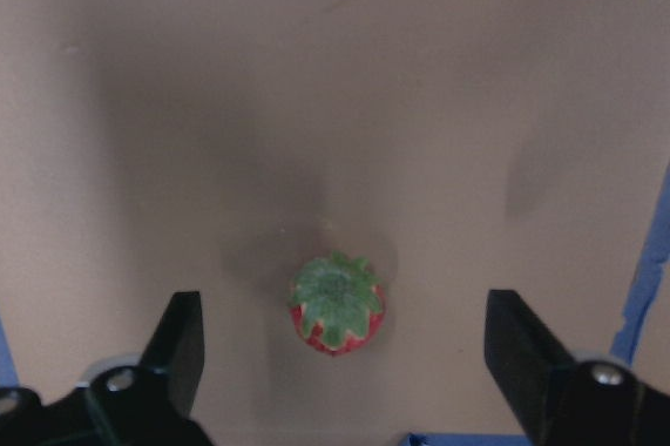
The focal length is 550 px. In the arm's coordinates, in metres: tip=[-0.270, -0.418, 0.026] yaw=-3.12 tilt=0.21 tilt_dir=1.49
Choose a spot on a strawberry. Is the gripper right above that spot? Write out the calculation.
Strawberry: at (337, 302)
Going straight down, the gripper lands at: (342, 290)
Gap right in the image ≈ -0.002 m
Gap up in the image ≈ -0.003 m
Image right, in the arm's axes = (cos(yaw), sin(yaw)) = (cos(-3.12), sin(-3.12)) = (-1.000, -0.022)
Image up, in the arm's axes = (-sin(yaw), cos(yaw)) = (0.022, -1.000)
Move = gap right * image right + gap up * image up = -0.002 * (-1.000, -0.022) + (-0.003) * (0.022, -1.000) = (0.002, 0.003) m
Target = tip + move = (-0.270, -0.418) + (0.002, 0.003) = (-0.268, -0.415) m
Length of the move = sqrt(0.002^2 + 0.003^2) = 0.004 m
Lined up (within 0.02 m)? 0.004 < 0.02, so yes
